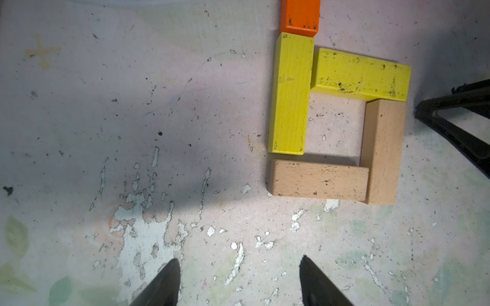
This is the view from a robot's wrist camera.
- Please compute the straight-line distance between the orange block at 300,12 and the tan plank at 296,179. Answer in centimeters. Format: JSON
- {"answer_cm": 12.4}
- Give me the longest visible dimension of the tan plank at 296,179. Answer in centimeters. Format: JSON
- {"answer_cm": 9.1}
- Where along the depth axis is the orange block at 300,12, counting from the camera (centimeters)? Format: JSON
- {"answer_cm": 13.5}
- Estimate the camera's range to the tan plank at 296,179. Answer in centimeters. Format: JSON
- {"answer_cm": 14.6}
